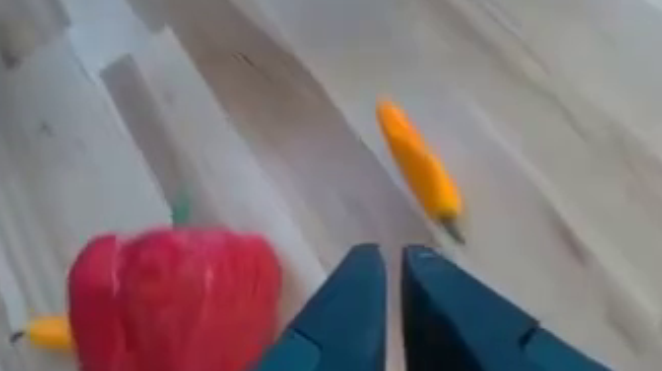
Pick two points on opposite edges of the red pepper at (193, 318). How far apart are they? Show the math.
Physical span ≈ 7.2 cm
Opposite edges: (70, 318), (275, 318)
Span in the image = 275 − 70 = 205 px
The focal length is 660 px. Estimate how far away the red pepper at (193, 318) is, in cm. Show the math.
Depth = focal length × physical span ÷ span in the image = 660 × 7.2 ÷ 205 = 23.2 cm
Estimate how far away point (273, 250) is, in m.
0.276
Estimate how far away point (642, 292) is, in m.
0.235
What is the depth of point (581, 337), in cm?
23.4
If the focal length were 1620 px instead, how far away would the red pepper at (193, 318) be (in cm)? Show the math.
Depth = focal length × physical span ÷ span in the image = 1620 × 7.2 ÷ 205 = 56.9 cm
